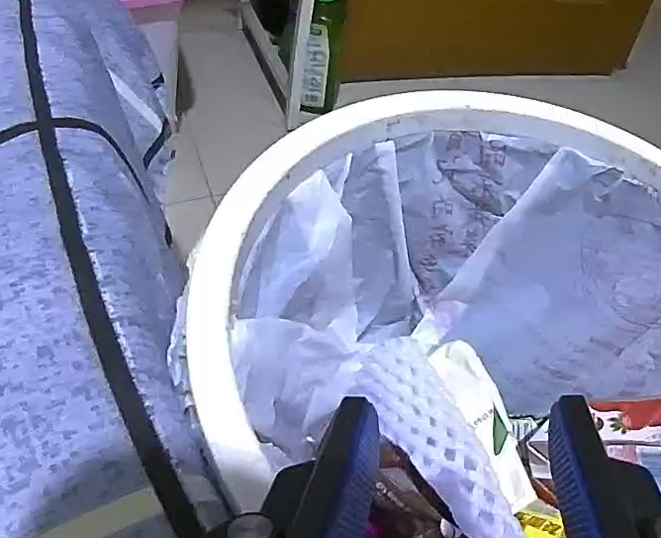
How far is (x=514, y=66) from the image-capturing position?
1311mm

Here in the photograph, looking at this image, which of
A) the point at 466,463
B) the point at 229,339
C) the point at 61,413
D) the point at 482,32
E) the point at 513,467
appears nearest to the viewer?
the point at 61,413

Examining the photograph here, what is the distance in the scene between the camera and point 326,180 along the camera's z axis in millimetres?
236

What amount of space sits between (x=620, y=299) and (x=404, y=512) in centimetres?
16.9

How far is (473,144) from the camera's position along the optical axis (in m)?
0.269

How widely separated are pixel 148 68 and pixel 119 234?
292 mm

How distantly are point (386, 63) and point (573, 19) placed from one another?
0.478m

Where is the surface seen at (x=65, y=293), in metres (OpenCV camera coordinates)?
(-0.078, 0.007, 0.166)

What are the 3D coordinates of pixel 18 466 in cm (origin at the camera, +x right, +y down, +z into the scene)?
(-8.0, 4.7, 13.1)

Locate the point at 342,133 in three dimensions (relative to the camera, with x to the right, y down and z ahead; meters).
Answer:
(0.004, -0.052, 0.233)

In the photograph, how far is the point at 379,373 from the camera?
9.29 inches

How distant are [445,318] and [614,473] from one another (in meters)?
0.247

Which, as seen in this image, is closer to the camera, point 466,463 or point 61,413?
point 61,413

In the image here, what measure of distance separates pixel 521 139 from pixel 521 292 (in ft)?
0.282

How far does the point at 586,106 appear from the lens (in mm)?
1302

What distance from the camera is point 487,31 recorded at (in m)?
1.210

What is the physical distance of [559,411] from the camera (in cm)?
10.7

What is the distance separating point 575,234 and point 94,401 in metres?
0.235

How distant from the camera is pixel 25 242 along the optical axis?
177mm

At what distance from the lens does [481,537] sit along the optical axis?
17.5 cm

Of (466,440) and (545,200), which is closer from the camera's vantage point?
(466,440)

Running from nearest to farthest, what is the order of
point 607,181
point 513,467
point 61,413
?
point 61,413
point 513,467
point 607,181

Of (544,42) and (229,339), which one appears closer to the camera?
(229,339)
